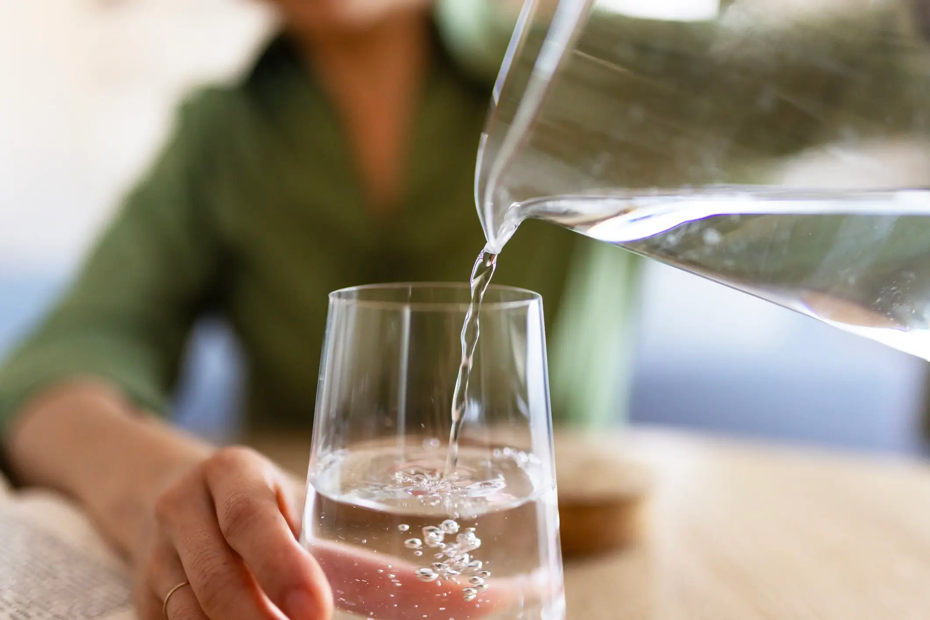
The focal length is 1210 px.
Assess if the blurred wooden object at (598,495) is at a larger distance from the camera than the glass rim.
yes
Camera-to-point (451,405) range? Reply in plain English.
Maybe 40.1 centimeters.
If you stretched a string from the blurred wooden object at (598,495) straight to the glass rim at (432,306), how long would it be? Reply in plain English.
Straight line: 14.7 centimeters.
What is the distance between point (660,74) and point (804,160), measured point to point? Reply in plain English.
Approximately 5.9 centimeters.
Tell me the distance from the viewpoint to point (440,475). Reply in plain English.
Close to 39.5 centimeters.
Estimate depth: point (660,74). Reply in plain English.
Looks like 38.8 centimeters.
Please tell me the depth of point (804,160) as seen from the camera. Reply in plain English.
The camera is 35.4 centimeters from point (804,160).
